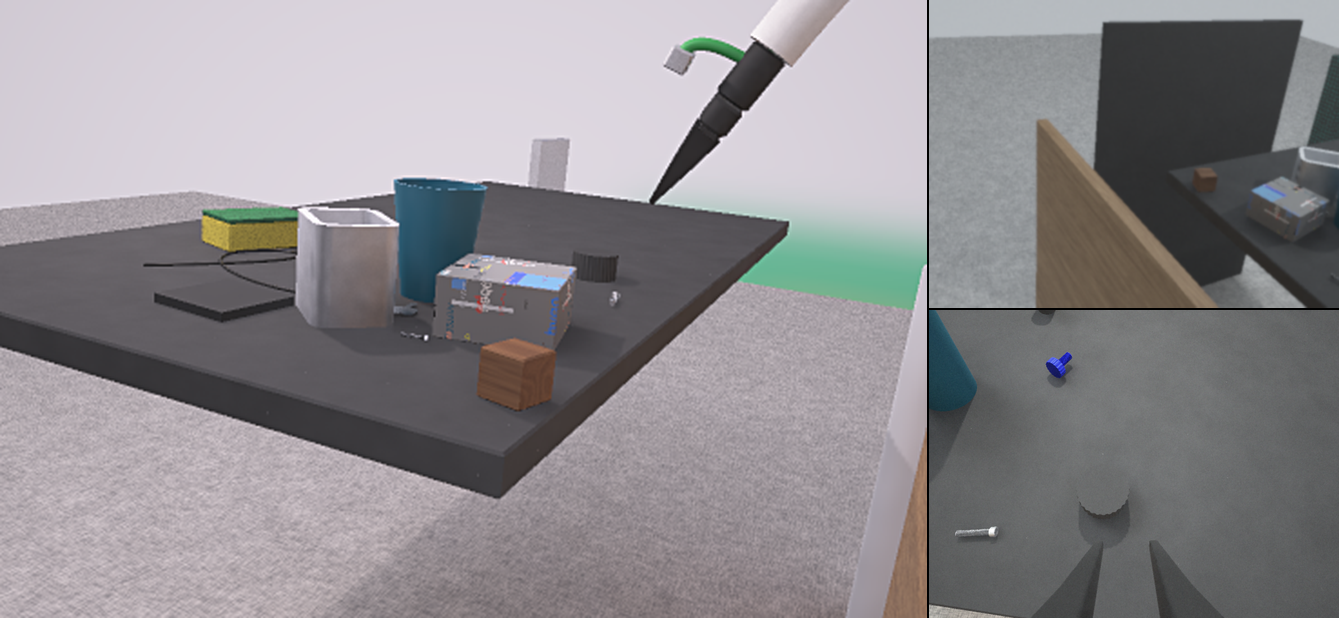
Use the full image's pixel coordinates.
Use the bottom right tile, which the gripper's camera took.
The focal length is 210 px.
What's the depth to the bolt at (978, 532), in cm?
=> 20.3 cm
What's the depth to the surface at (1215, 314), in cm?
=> 38.2 cm
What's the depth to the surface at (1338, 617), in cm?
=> 21.7 cm
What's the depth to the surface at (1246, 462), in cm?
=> 27.4 cm
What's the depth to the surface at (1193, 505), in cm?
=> 24.5 cm
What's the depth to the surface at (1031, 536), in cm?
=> 21.4 cm
